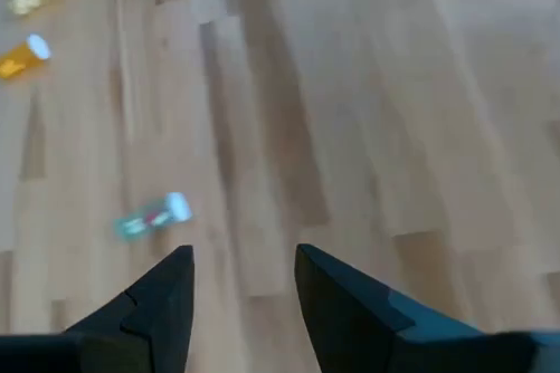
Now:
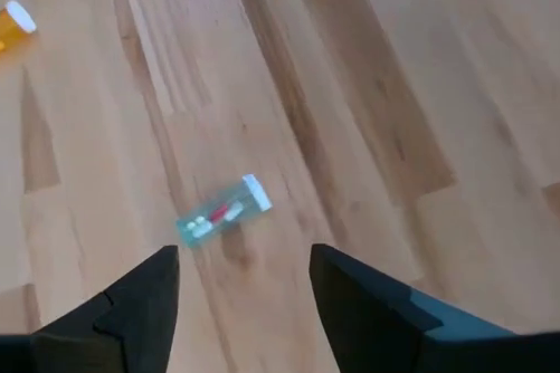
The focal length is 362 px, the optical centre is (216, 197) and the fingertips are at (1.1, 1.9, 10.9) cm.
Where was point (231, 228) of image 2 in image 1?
[158, 230]
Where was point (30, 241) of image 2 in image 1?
[17, 219]
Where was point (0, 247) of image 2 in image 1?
out of view
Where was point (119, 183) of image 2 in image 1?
[86, 185]
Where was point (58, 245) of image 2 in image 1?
[36, 224]
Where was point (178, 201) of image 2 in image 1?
[125, 204]
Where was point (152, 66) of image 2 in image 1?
[127, 99]
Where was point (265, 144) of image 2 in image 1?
[196, 170]
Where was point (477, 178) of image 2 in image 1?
[348, 221]
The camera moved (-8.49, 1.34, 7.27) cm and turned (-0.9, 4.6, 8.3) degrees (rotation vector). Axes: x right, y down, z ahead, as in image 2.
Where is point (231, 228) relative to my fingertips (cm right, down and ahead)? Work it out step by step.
In image 1: (158, 230)
Lens distortion: small
Corrected for the turn = (158, 230) rotated by (0.9, -4.6, -8.3) degrees = (133, 235)
Parallax in x = 133 - 231 = -98 px
Pixels from centre = 133 - 216 = -83 px
Depth = (focal length * move right - pixels from centre * move ahead) / parallax = (362 * (-8.49) - (-83) * 7.27) / (-98) = (-3073.38 - (-603.41)) / (-98) = -2469.97 / (-98) = 25.2 cm
Right of the camera = (x - centre x) * depth / focal length = (231 - 216) * 25.2 / 362 = 1.0 cm
Down from the camera = (y - centre y) * depth / focal length = (228 - 197) * 25.2 / 362 = 2.2 cm
From the fingertips = (right, down, depth) - fingertips = (1.0, 2.2, 25.2) - (1.1, 1.9, 10.9) = (-0.1, 0.3, 14.3) cm
Would the fingertips close on that exact spot? no
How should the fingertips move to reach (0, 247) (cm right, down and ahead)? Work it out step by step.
In image 1: out of view, so can't triangulate
Estimated depth ≈ 28.3 cm
Right of the camera ≈ -17.1 cm
Down from the camera ≈ 4.0 cm
From the fingertips = (right, down, depth) - fingertips = (-17.1, 4.0, 28.3) - (1.1, 1.9, 10.9) = (-18.2, 2.1, 17.4) cm
Would the fingertips close on that exact spot? no
